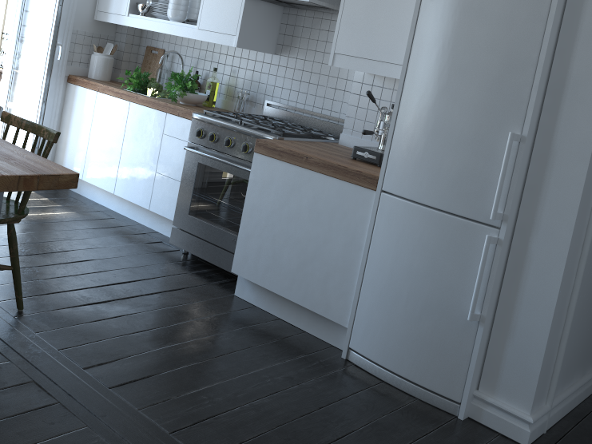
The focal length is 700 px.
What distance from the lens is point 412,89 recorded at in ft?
10.2

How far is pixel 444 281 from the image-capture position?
3.05m

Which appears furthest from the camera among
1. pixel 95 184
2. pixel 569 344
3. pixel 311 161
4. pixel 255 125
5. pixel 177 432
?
pixel 95 184

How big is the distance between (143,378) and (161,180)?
2052mm

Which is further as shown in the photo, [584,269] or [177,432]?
[584,269]

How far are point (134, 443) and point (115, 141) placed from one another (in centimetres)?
297

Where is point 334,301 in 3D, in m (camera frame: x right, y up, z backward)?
(0.18, -0.37, -3.45)

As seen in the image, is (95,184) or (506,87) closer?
(506,87)

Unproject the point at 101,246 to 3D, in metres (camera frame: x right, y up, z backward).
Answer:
(-1.17, -0.14, -4.29)

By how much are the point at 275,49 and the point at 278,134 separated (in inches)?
34.8

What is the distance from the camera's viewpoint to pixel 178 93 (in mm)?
4702

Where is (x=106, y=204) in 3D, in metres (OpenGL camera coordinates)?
(-1.39, 0.13, -5.17)

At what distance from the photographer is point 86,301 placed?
11.3 feet

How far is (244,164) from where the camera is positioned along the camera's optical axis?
401cm

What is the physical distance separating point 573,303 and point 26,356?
2195mm

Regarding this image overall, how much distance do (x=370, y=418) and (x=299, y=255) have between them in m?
0.92

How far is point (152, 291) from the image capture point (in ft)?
12.3

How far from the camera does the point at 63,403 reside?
2553 mm

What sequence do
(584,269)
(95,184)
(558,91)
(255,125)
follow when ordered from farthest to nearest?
(95,184) → (255,125) → (584,269) → (558,91)

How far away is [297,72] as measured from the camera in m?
4.56

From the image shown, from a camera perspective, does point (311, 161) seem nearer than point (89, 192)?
Yes

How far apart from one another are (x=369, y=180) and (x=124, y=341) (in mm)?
1296

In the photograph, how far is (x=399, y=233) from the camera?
317 centimetres
